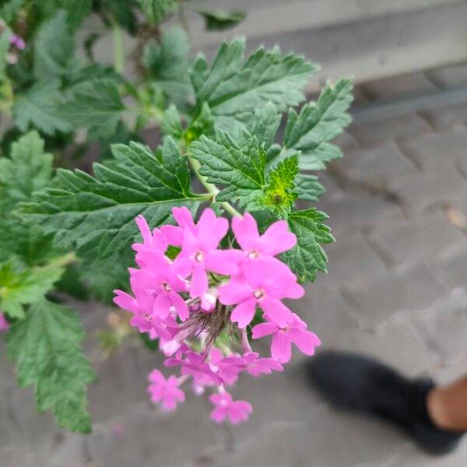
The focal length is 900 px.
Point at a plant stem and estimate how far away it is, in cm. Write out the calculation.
Position in the image: (211, 187)
Opposite edges: (187, 156), (237, 216)
Size in pixels = sqrt((237 - 187)**2 + (216 - 156)**2) = 78 px
Real size ~ 2.5 cm
Depth = focal length * real size / size in pixels = 900 * 2.5 / 78 = 28.8 cm
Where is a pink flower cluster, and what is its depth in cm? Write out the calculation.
Position in the image: (213, 304)
Opposite edges: (202, 212), (232, 423)
Size in pixels = sqrt((232 - 202)**2 + (423 - 212)**2) = 213 px
Real size ~ 5.7 cm
Depth = focal length * real size / size in pixels = 900 * 5.7 / 213 = 24.1 cm
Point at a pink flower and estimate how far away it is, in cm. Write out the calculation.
Position in the image: (205, 252)
Opposite edges: (196, 296), (212, 209)
Size in pixels = sqrt((212 - 196)**2 + (296 - 209)**2) = 88 px
Real size ~ 2.3 cm
Depth = focal length * real size / size in pixels = 900 * 2.3 / 88 = 23.5 cm
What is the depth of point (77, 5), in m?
0.325
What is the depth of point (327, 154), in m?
0.293
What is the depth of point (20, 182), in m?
0.324
